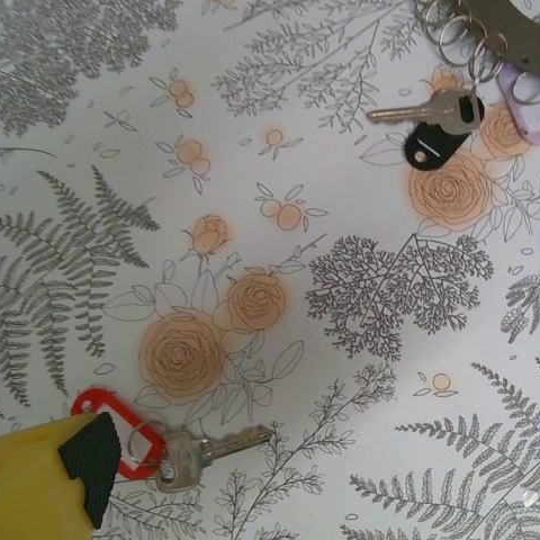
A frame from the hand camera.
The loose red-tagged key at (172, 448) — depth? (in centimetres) Around 18.9 cm
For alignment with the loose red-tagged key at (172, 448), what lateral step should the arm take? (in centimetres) 6.7 cm to the left
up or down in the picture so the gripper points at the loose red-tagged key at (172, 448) Down
